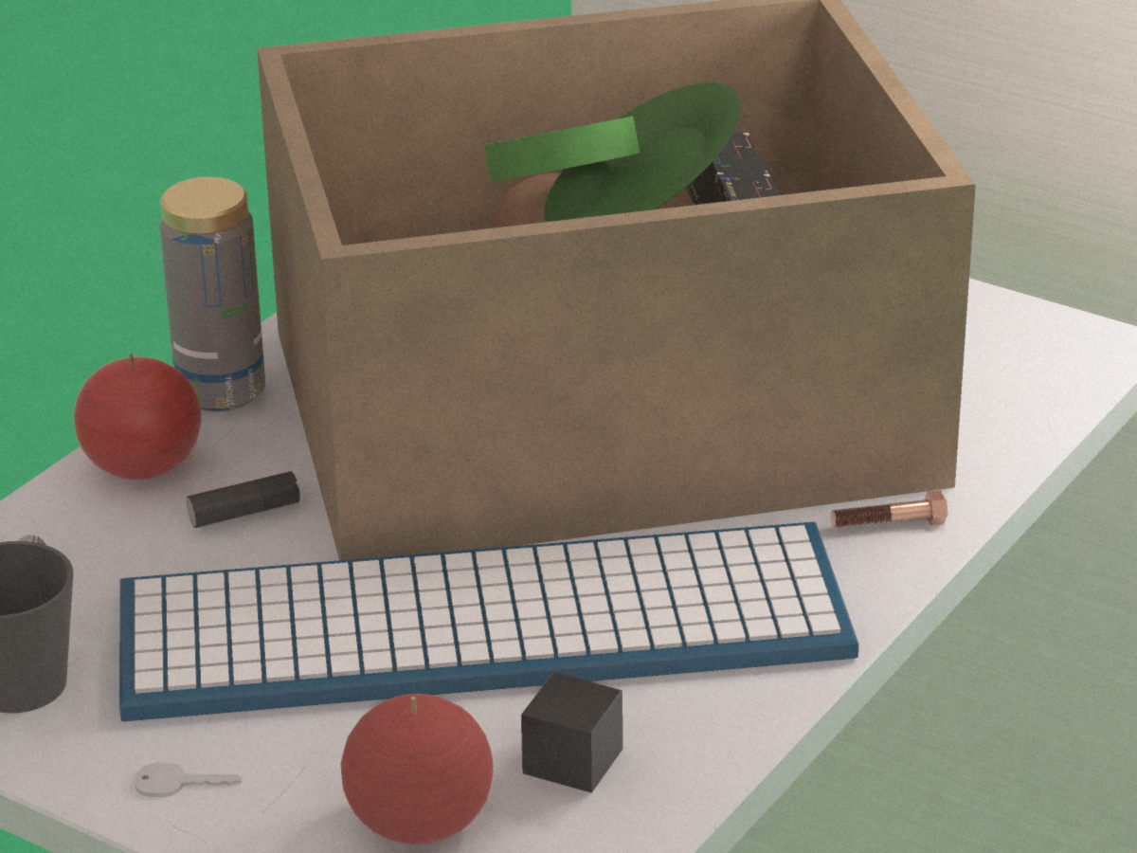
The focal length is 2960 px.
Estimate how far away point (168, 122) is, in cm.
446.7
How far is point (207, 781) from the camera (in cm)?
166.0
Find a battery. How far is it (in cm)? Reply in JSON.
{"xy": [243, 499], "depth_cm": 187.8}
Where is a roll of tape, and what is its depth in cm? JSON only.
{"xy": [561, 149], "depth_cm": 186.4}
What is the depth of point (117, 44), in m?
4.710
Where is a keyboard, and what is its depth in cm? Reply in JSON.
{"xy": [478, 620], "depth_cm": 176.3}
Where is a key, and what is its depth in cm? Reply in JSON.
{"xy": [174, 779], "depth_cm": 166.1}
